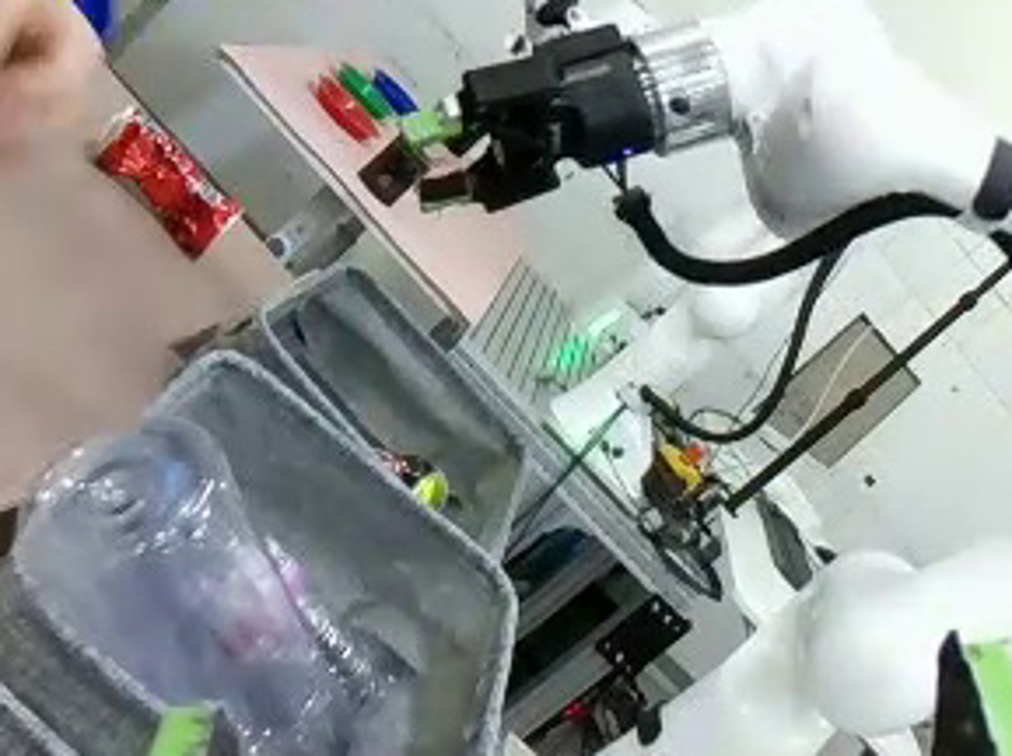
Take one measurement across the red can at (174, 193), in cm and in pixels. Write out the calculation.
Physical size ≈ 11.7 cm
Edge pixels: (116, 135), (220, 239)
Size in the image = √((220 − 116)² + (239 − 135)²) = 147 px
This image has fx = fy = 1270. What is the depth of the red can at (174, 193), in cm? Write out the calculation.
Depth = focal length × physical size ÷ size in the image = 1270 × 11.7 ÷ 147 = 101.1 cm
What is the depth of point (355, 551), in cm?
72.2
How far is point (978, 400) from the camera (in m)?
3.070
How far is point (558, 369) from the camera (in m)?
2.277
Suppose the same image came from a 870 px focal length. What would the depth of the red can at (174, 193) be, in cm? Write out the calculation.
Depth = focal length × physical size ÷ size in the image = 870 × 11.7 ÷ 147 = 69.2 cm
